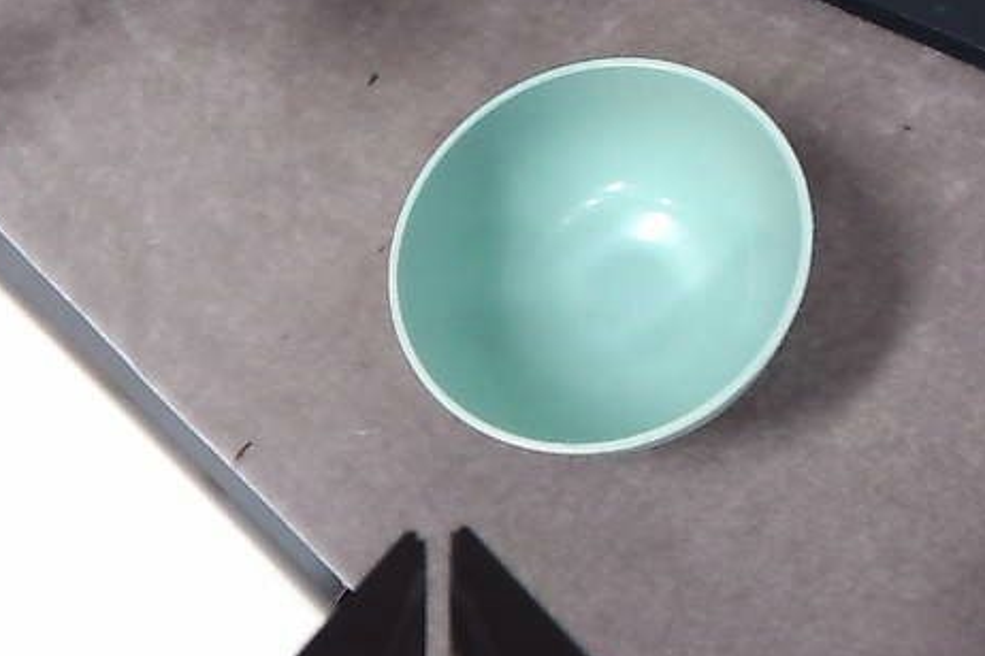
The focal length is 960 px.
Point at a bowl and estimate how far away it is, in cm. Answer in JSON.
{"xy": [602, 243], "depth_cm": 32.4}
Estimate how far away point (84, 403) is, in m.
0.395
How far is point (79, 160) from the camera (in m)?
0.442
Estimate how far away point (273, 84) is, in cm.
41.2
